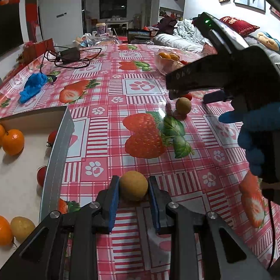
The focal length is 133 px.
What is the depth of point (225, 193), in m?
0.12
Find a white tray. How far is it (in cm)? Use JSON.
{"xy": [56, 151], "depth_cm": 11.3}
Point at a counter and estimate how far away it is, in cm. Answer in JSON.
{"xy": [115, 90], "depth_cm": 22.1}
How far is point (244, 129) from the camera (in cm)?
9.7
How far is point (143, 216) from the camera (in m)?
0.11
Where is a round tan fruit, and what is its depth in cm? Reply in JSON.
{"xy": [133, 188], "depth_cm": 9.9}
